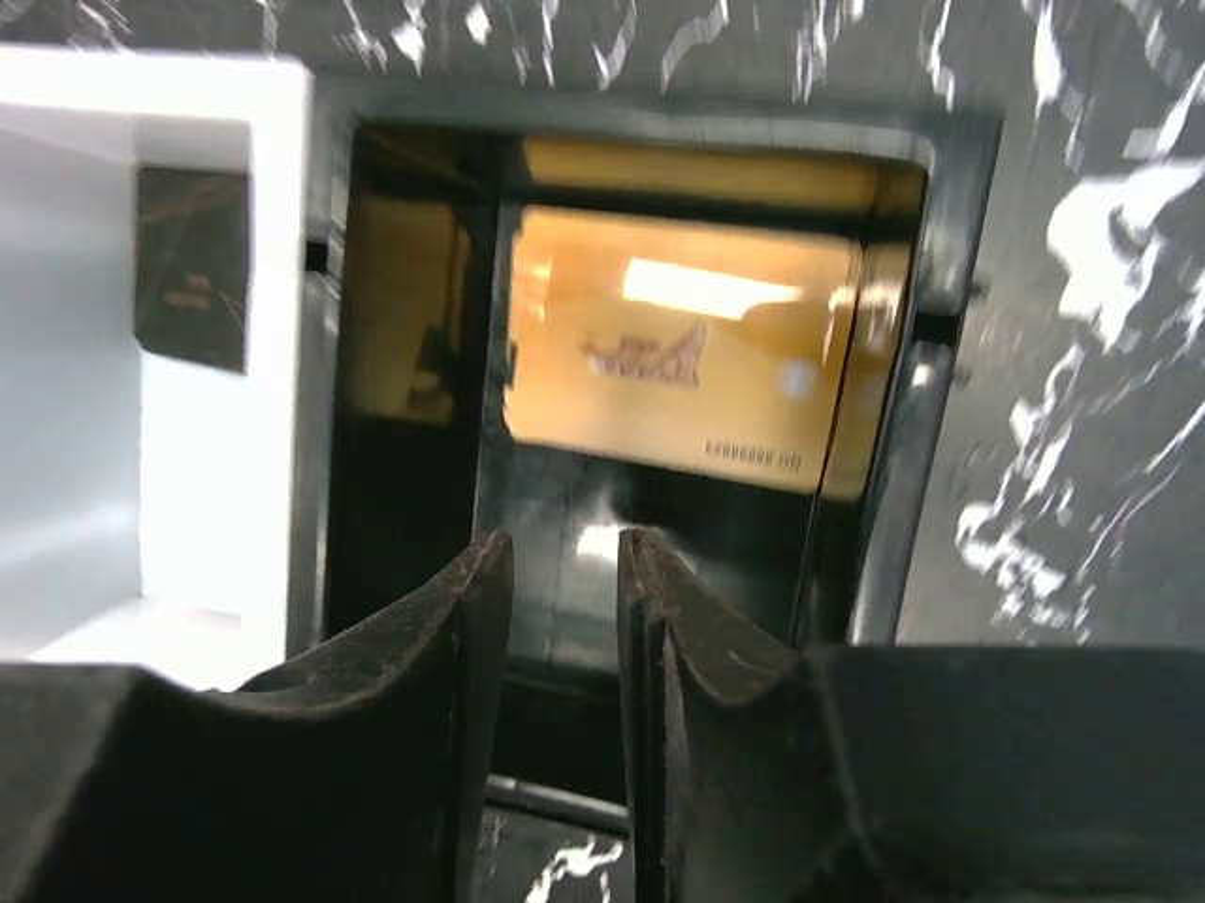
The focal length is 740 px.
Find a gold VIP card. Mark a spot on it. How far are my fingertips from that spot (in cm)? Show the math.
Where the fingertips would meet: pixel (563, 542), depth ≈ 14.9 cm
Gold VIP card: pixel (680, 347), depth ≈ 19.5 cm
Forward = object depth − fingertip depth = 19.5 − 14.9 = 4.6 cm
Right of the fingertips ≈ 2.8 cm
Down from the fingertips ≈ -4.6 cm
Total distance = √(forward² + right² + down²) = √(4.6² + 2.8² + (-4.6)²) = 7.1 cm
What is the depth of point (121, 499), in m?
0.241
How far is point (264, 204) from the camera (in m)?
0.141
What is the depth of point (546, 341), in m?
0.203
